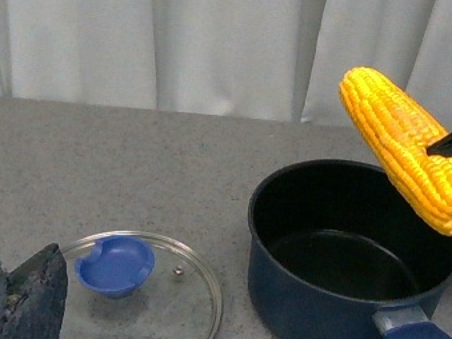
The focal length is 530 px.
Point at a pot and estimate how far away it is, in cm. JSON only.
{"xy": [350, 272], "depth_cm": 48.6}
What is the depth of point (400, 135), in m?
0.349
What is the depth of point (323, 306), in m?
0.368
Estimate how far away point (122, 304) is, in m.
0.445
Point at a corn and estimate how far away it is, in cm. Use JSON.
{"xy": [451, 191], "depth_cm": 31.1}
